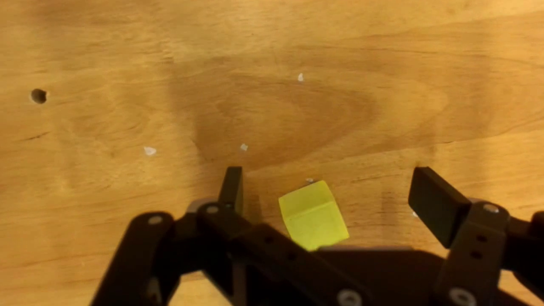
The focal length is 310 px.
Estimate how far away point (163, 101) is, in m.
0.201
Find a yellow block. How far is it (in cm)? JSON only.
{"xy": [310, 211], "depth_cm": 18.6}
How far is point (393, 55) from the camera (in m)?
0.198
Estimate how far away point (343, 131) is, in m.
0.207
